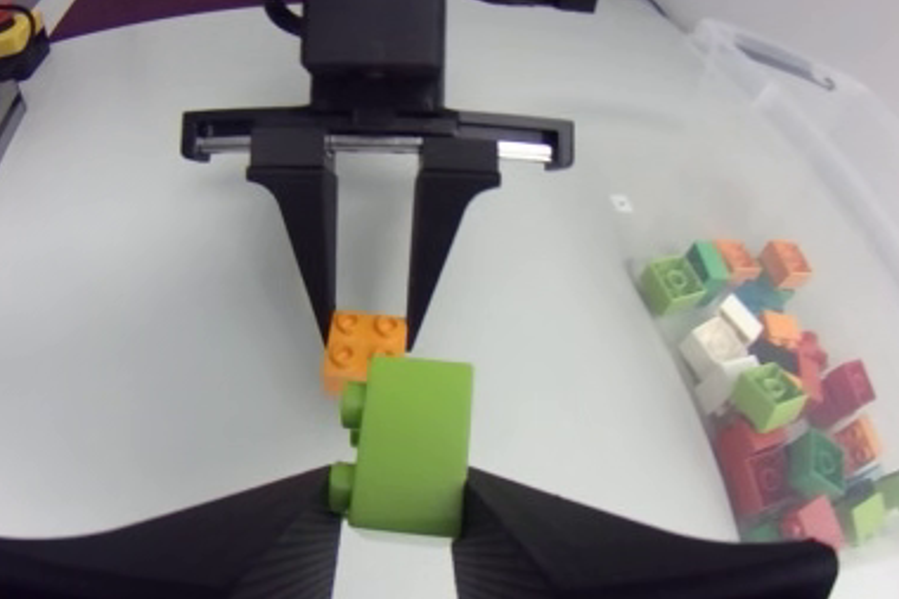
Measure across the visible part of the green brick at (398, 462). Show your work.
True span ≈ 3.2 cm
Edge pixels: (391, 531), (410, 359)
Span in pixels = sqrt((410 - 391)^2 + (531 - 359)^2) = 173 px
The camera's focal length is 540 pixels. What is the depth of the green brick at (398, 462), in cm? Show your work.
Depth = focal length * true span / span in pixels = 540 * 3.2 / 173 = 10.0 cm
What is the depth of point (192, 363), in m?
0.27
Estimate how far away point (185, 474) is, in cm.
23.8
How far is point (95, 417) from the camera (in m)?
0.25
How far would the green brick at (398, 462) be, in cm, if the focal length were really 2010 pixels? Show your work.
Depth = focal length * true span / span in pixels = 2010 * 3.2 / 173 = 37.2 cm
